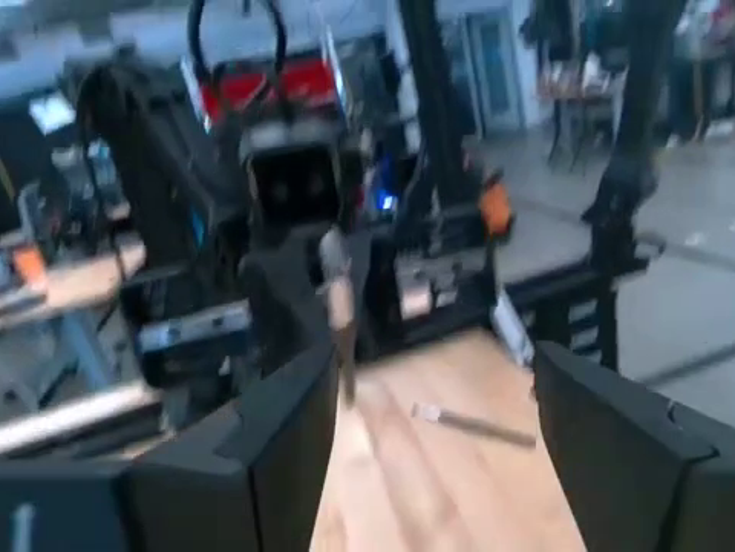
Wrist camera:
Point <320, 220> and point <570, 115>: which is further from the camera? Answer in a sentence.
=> That's point <570, 115>.
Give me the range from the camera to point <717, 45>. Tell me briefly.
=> Approximately 4.13 m.
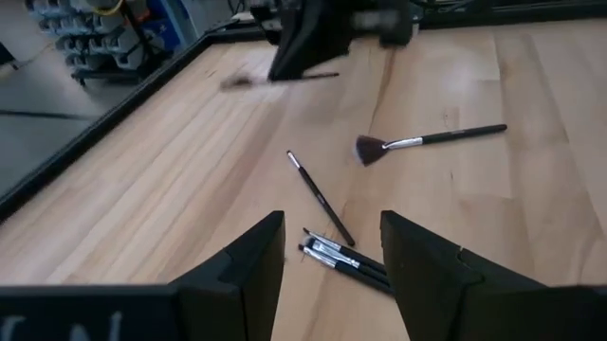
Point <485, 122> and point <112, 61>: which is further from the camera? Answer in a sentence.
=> That's point <112, 61>.
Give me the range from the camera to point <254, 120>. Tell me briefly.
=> Approximately 0.41 m.
